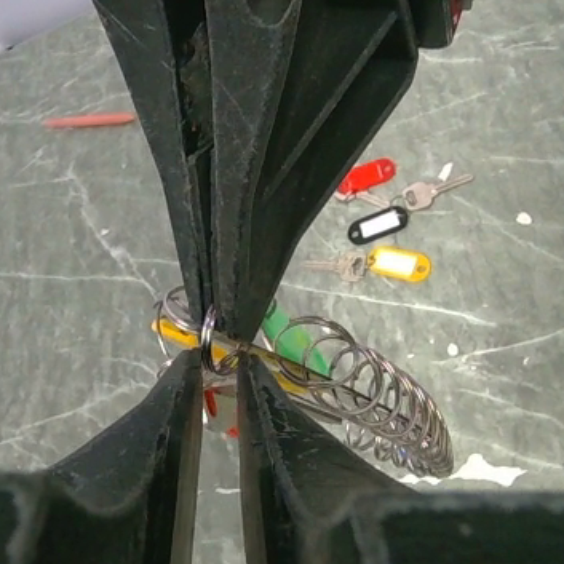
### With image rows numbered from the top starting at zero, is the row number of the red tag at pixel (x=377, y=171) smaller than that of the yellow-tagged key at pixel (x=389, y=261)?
yes

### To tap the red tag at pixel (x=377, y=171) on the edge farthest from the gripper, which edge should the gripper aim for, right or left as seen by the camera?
right

